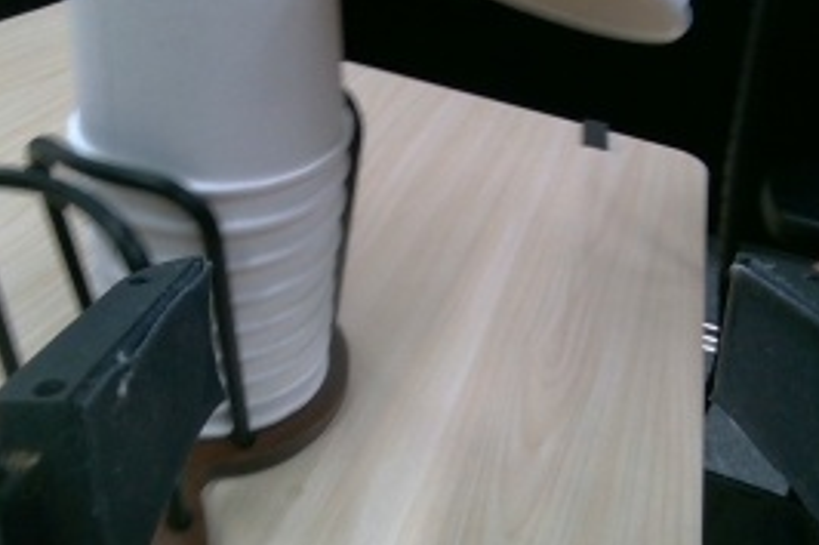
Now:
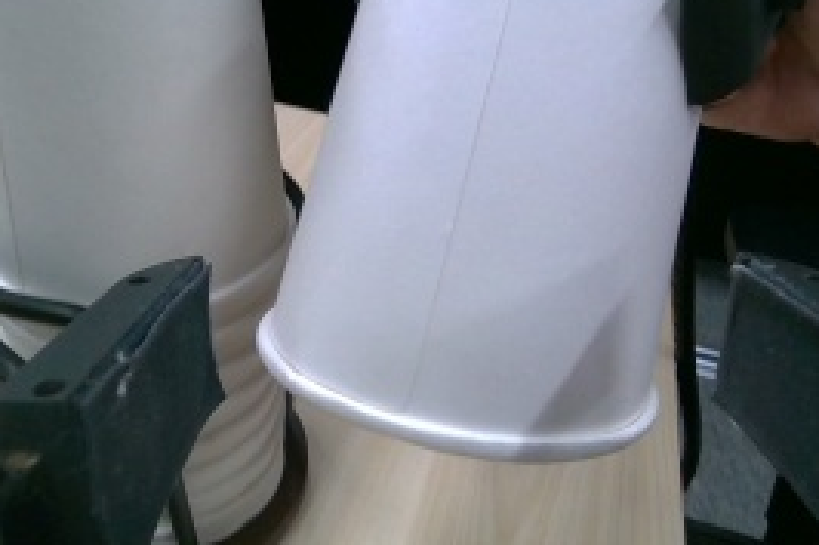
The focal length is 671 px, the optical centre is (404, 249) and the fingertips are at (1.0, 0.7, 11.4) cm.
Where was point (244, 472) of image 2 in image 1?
[296, 359]
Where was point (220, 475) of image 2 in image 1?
[274, 357]
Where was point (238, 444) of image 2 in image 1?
[291, 331]
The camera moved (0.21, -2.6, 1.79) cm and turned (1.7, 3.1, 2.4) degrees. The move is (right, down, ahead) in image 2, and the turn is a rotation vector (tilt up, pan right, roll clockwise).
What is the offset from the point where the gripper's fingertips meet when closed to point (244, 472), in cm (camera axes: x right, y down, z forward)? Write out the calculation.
Match in image 1: (296, 359)
Lens distortion: small
Without the rotation = (296, 359) rotated by (-1.7, -3.1, -2.4) degrees = (263, 386)
Shift in y = 386 − 472 = -86 px
Pixels from centre = 386 − 249 = 137 px
Depth = (focal length × move down − pixels from centre × move ahead) ÷ shift = (671 × (-2.6) − 137 × 1.79) ÷ (-86) = (-1744.6 − 245.23) ÷ (-86) = -1989.83 ÷ (-86) = 23.1 cm
Right of the camera = (x − centre x) × depth ÷ focal length = (244 − 404) × 23.1 ÷ 671 = -5.5 cm
Down from the camera = (y − centre y) × depth ÷ focal length = (472 − 249) × 23.1 ÷ 671 = 7.7 cm
Offset = (right, down, depth) − fingertips = (-5.5, 7.7, 23.1) − (1.0, 0.7, 11.4) = (-6.5, 7.0, 11.7) cm
Would closing now pinch that exact spot? no
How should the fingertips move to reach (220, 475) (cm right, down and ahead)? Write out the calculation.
Match in image 1: (274, 357)
Lens distortion: small
Without the rotation = (274, 357) rotated by (-1.7, -3.1, -2.4) degrees = (240, 385)
Shift in y = 385 − 475 = -90 px
Pixels from centre = 385 − 249 = 136 px
Depth = (focal length × move down − pixels from centre × move ahead) ÷ shift = (671 × (-2.6) − 136 × 1.79) ÷ (-90) = (-1744.6 − 243.44) ÷ (-90) = -1988.04 ÷ (-90) = 22.1 cm
Right of the camera = (x − centre x) × depth ÷ focal length = (220 − 404) × 22.1 ÷ 671 = -6.1 cm
Down from the camera = (y − centre y) × depth ÷ focal length = (475 − 249) × 22.1 ÷ 671 = 7.4 cm
Offset = (right, down, depth) − fingertips = (-6.1, 7.4, 22.1) − (1.0, 0.7, 11.4) = (-7.1, 6.7, 10.7) cm
Would closing now pinch that exact spot? no
